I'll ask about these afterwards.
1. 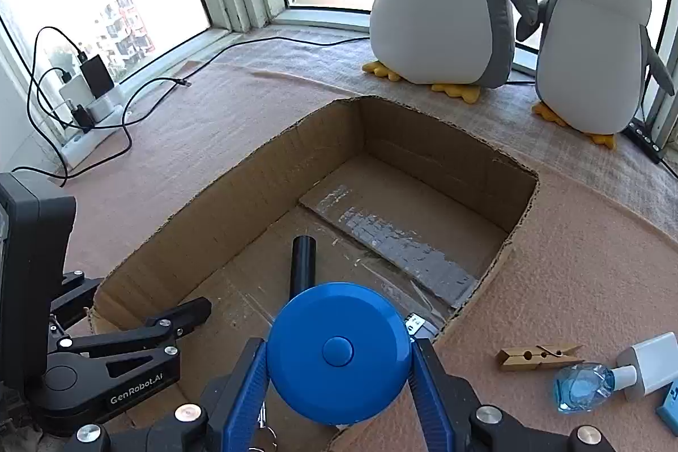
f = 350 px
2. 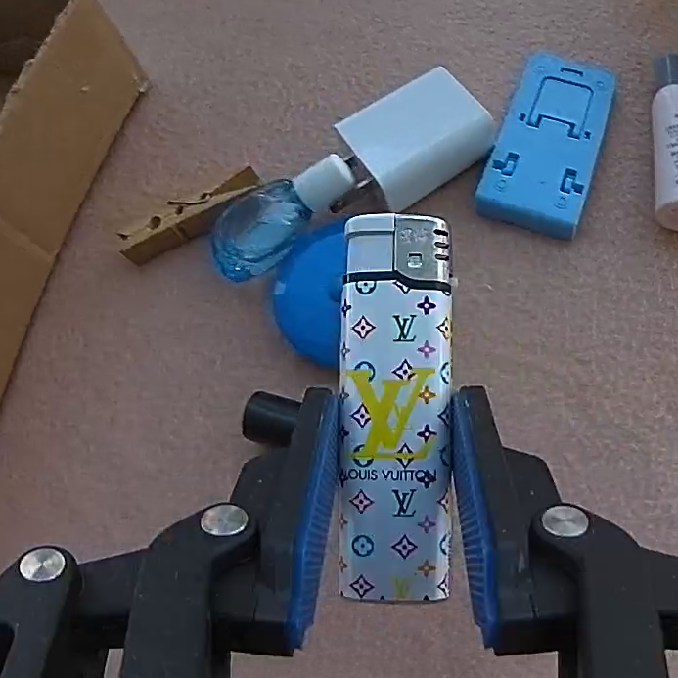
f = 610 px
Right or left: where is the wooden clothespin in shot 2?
Left.
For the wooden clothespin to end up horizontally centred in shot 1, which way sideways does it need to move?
Left.
